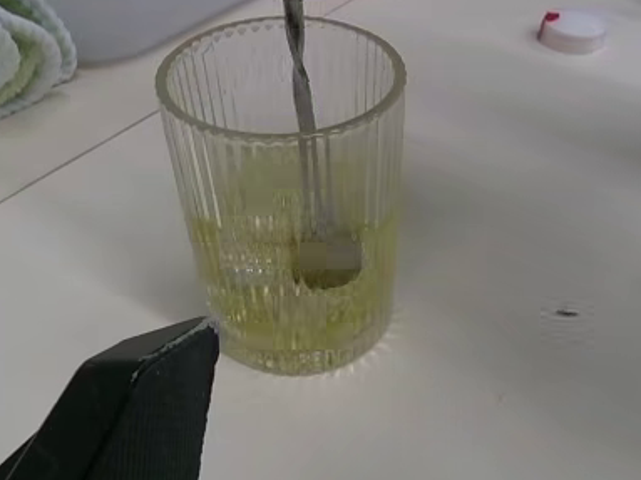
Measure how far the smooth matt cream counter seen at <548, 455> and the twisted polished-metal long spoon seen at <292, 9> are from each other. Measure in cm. about 15.3 cm
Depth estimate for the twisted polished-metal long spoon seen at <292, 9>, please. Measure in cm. about 20.2 cm
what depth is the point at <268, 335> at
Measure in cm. about 20.3 cm
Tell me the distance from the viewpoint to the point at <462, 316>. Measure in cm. about 22.9 cm
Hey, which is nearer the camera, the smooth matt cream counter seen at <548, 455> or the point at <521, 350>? the smooth matt cream counter seen at <548, 455>
